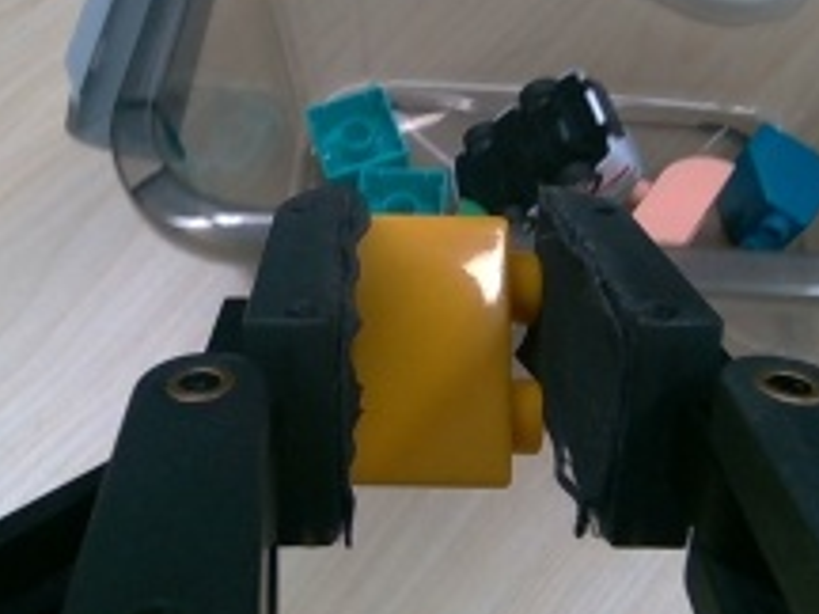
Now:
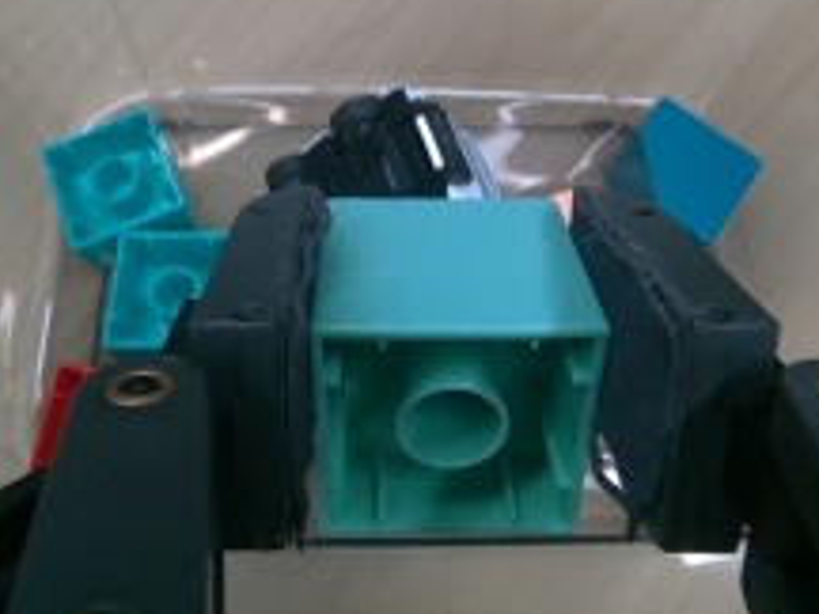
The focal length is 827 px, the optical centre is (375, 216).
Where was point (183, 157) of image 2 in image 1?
[399, 125]
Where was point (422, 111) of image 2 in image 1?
[590, 87]
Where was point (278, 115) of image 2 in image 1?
[466, 103]
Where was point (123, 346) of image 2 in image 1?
hidden
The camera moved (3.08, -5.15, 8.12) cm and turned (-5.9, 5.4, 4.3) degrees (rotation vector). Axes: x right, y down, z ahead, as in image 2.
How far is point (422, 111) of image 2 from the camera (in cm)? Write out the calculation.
Match in image 1: (590, 87)
Lens distortion: small
Corrected for the turn = (590, 87) rotated by (5.9, -5.4, -4.3) degrees = (499, -12)
Parallax in y = -12 − 111 = -123 px
Pixels from centre = -12 − 216 = -228 px
Depth = (focal length × move down − pixels from centre × move ahead) / parallax = (827 × (-5.15) − (-228) × 8.12) / (-123) = (-4259.05 − (-1851.36)) / (-123) = -2407.69 / (-123) = 19.6 cm
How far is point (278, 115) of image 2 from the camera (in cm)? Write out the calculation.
Match in image 1: (466, 103)
Lens distortion: small
Corrected for the turn = (466, 103) rotated by (5.9, -5.4, -4.3) degrees = (377, 12)
Parallax in y = 12 − 115 = -103 px
Pixels from centre = 12 − 216 = -204 px
Depth = (focal length × move down − pixels from centre × move ahead) / parallax = (827 × (-5.15) − (-204) × 8.12) / (-103) = (-4259.05 − (-1656.48)) / (-103) = -2602.57 / (-103) = 25.3 cm
